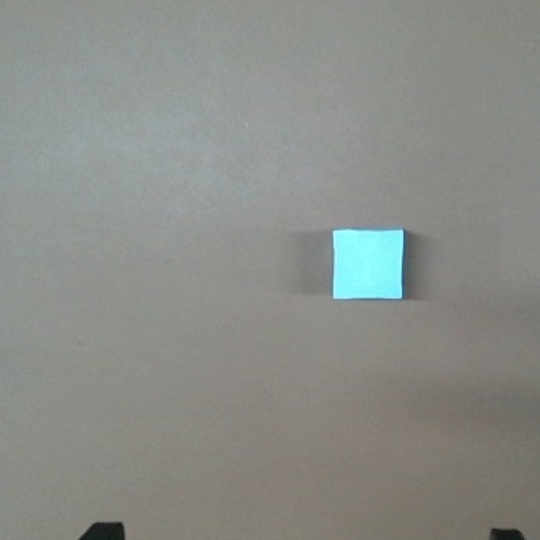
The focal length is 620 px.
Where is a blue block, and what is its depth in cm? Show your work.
Pixel: (367, 253)
Opposite edges: (334, 264), (402, 264)
Size in the image = 402 − 334 = 68 px
Actual size ≈ 5.9 cm
Depth = focal length × actual size ÷ size in the image = 620 × 5.9 ÷ 68 = 53.8 cm
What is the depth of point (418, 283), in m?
0.588
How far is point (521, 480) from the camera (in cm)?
61.3
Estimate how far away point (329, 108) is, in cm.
56.5
